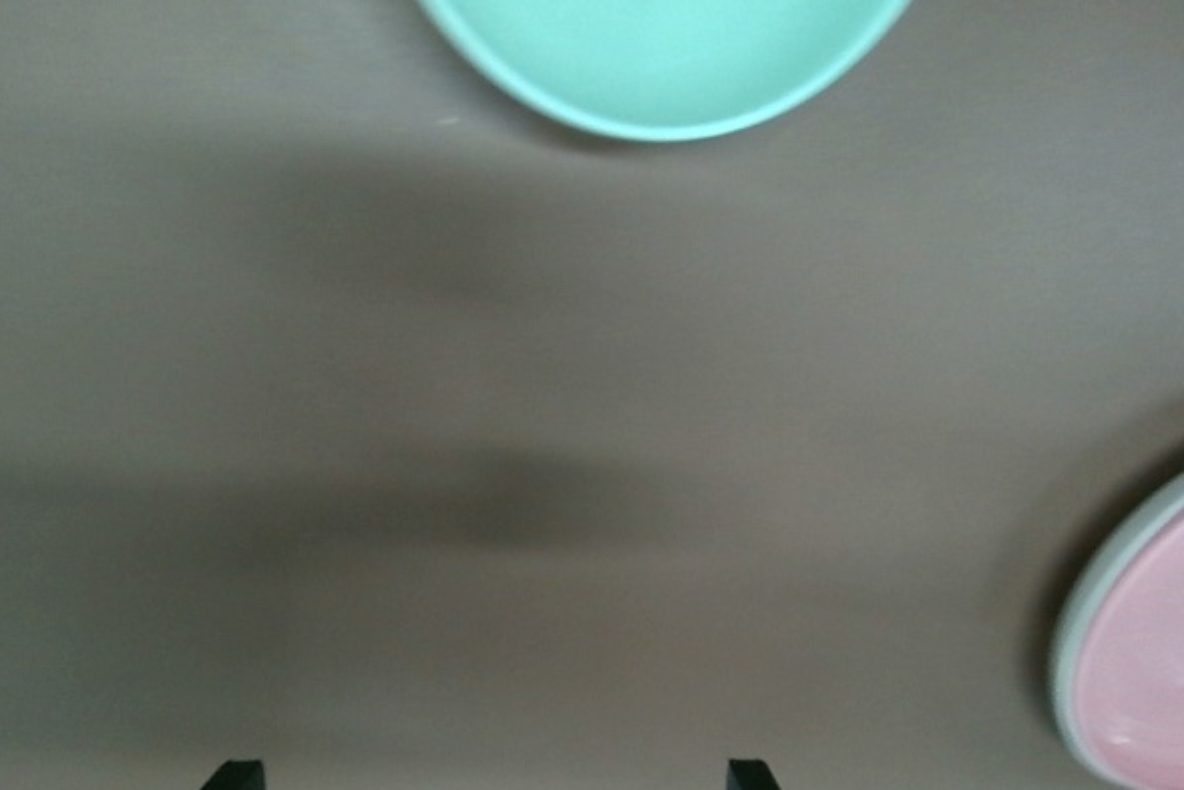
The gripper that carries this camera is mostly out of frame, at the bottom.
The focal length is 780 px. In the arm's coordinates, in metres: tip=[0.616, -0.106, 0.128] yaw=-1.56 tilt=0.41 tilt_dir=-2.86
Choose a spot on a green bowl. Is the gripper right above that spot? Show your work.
Green bowl: pixel (658, 67)
Spot straight below the gripper: (472, 475)
Offset right in the image ≈ 0.059 m
Offset up in the image ≈ 0.133 m
Image right, in the arm's axes = (cos(yaw), sin(yaw)) = (cos(-1.56), sin(-1.56)) = (0.011, -1.000)
Image up, in the arm's axes = (-sin(yaw), cos(yaw)) = (1.000, 0.011)
Move = offset right × image right + offset up × image up = 0.059 × (0.011, -1.000) + 0.133 × (1.000, 0.011) = (0.134, -0.058) m
Target = tip + move = (0.616, -0.106) + (0.134, -0.058) = (0.750, -0.164) m
Distance to move = √(0.134² + (-0.058)²) = 0.146 m
Lined up (within 0.02 m)? 0.146 ≥ 0.02, so no
